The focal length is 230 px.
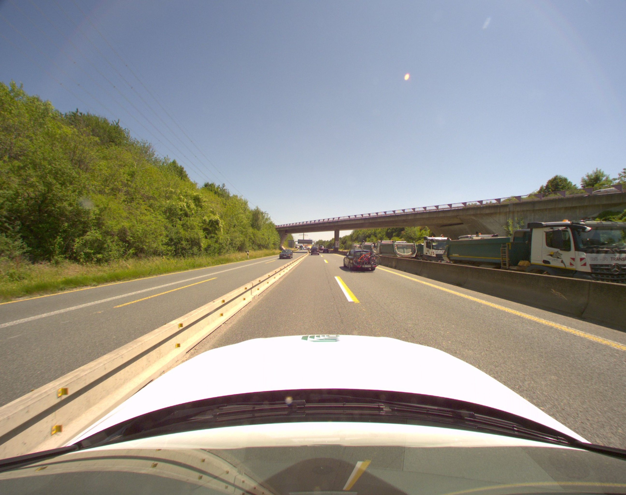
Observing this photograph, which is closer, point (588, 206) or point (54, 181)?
point (54, 181)

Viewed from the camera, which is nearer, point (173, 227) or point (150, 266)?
point (150, 266)

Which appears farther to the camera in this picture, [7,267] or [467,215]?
[467,215]

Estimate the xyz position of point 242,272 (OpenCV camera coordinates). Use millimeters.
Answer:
(-4824, 1683, 15098)

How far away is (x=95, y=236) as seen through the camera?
1356 centimetres

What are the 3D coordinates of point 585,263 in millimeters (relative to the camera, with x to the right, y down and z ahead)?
(9448, 615, 8246)

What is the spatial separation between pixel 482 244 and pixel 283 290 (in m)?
11.6

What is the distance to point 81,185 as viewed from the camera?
13.4m

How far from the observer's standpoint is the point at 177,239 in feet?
71.5

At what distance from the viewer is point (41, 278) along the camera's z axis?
10279 millimetres

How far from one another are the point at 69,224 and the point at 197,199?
50.5 ft

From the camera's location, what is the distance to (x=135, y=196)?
1915 centimetres

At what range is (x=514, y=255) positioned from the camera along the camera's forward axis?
11.3 m

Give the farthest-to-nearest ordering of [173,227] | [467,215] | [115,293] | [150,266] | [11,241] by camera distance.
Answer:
[467,215] → [173,227] → [150,266] → [11,241] → [115,293]

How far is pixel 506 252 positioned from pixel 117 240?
82.3 feet

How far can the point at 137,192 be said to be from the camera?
21876mm

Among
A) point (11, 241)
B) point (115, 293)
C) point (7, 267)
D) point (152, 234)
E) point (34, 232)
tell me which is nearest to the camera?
point (115, 293)

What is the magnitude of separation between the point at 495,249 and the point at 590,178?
1943 inches

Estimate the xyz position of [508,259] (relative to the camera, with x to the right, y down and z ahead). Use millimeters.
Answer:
(9248, 662, 11306)

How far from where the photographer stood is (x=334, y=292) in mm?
7976

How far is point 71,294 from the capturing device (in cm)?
810

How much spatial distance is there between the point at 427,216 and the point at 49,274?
163 ft

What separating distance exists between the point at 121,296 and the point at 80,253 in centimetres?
898
